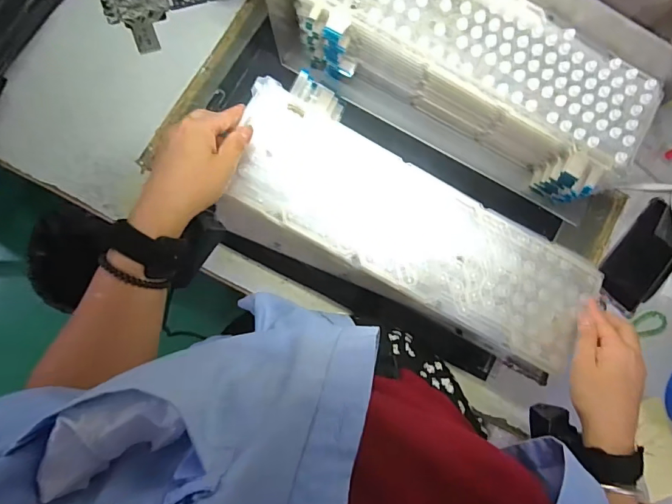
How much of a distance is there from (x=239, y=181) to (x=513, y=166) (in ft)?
1.22

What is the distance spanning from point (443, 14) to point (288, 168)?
0.819ft

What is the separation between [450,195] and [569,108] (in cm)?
18.0

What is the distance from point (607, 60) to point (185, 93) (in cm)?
53.1

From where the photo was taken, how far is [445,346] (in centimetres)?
55.5

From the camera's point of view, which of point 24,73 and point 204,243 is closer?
point 204,243

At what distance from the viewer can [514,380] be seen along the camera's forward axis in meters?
0.56

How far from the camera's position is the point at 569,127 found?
0.46 m

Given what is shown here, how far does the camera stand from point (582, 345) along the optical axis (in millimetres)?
391

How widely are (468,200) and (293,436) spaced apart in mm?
327

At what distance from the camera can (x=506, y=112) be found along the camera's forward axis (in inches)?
18.47

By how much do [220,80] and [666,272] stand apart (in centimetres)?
67.9

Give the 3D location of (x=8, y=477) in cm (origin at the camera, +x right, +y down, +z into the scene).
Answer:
(-13.1, 9.2, 20.0)

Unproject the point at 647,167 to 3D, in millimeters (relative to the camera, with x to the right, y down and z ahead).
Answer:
(475, -129, 583)

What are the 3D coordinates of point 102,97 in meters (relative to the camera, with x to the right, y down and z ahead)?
(-0.284, -0.195, 0.577)

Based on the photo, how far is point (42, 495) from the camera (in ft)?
0.68

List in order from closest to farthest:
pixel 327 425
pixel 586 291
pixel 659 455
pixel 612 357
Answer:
pixel 327 425 → pixel 612 357 → pixel 586 291 → pixel 659 455

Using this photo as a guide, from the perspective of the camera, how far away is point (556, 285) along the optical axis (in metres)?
0.45

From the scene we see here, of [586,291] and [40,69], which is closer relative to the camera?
[586,291]

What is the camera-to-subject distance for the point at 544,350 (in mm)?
448

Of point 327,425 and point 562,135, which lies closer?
point 327,425

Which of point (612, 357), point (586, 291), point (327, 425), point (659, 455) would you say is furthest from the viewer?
point (659, 455)

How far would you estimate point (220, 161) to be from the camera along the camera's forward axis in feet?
1.31
